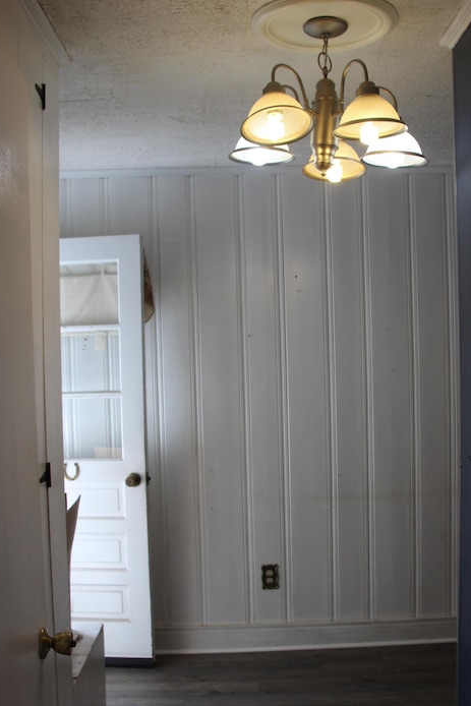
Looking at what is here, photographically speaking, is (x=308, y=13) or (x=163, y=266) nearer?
(x=308, y=13)

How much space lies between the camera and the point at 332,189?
3.29 meters

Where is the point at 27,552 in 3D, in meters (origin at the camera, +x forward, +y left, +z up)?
(1.28, 0.42, -0.40)

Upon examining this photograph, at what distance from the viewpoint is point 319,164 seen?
170 cm

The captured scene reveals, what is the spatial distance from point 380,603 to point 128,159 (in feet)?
8.47

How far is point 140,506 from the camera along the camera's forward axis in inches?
122

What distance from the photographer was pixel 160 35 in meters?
1.99

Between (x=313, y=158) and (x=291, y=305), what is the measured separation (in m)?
1.53

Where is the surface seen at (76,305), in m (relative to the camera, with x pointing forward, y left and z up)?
(3.22, 0.78, 0.23)

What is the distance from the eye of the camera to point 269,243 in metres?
3.30

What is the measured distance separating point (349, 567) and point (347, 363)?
1058 millimetres

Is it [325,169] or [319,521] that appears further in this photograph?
[319,521]

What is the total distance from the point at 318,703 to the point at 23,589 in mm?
1964

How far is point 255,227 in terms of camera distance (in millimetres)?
3308

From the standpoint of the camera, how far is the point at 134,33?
1.97 metres

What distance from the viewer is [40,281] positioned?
6.01 ft

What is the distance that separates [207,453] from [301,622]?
1.01 m

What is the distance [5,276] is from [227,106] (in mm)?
1623

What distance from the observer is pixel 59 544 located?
190 centimetres

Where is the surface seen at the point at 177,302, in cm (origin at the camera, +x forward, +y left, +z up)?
(331, 30, 25)
